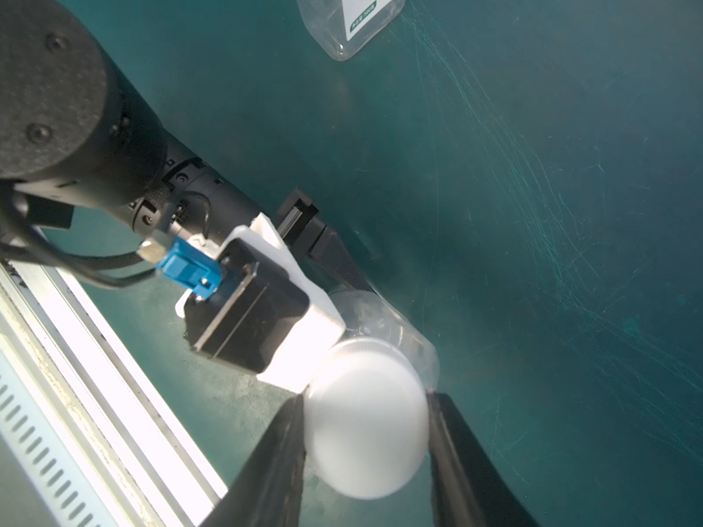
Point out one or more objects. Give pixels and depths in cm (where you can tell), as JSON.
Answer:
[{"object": "round bottle", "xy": [389, 314]}, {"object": "white cap", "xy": [365, 419], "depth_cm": 9.1}]

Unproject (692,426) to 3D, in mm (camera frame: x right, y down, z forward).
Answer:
(273, 122, 239)

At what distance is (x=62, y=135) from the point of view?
0.321 feet

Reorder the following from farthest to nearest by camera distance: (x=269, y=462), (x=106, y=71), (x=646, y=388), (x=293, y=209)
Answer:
(x=646, y=388) > (x=293, y=209) > (x=106, y=71) > (x=269, y=462)

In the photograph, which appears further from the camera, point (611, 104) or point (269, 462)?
point (611, 104)

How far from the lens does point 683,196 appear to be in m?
0.245

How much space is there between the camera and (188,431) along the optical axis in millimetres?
267

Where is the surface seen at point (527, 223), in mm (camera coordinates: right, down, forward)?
(153, -33, 253)

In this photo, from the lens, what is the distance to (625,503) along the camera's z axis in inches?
9.49

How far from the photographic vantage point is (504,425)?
249mm

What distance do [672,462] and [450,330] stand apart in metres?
0.196

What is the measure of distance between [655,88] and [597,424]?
274 mm

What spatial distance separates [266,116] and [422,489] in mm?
332

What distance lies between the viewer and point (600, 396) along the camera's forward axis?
0.245 metres

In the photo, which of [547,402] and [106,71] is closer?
[106,71]

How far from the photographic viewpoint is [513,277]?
0.252m

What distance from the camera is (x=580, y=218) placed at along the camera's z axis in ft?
0.820

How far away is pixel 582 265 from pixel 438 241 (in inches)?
4.80
